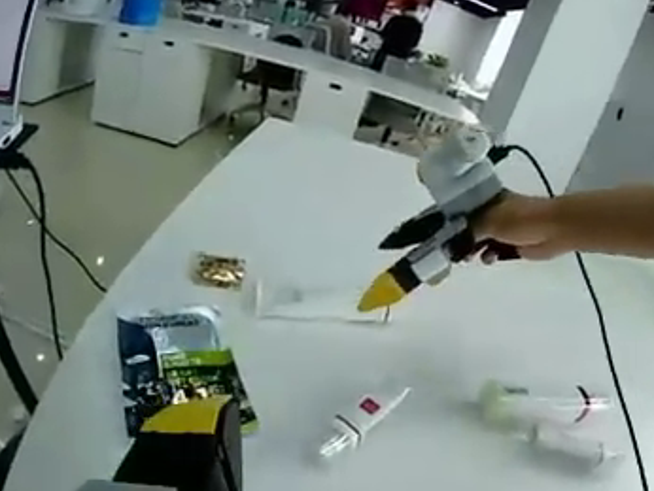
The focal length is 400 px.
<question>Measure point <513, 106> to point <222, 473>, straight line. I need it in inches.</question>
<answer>113.6 in.</answer>
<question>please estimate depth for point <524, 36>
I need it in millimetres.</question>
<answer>2447 mm.</answer>
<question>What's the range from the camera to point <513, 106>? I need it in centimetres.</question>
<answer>244.7 cm.</answer>
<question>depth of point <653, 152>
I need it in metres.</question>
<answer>2.329 m.</answer>
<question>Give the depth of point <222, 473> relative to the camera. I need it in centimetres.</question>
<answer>8.2 cm.</answer>
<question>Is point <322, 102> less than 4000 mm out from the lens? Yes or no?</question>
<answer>Yes.</answer>
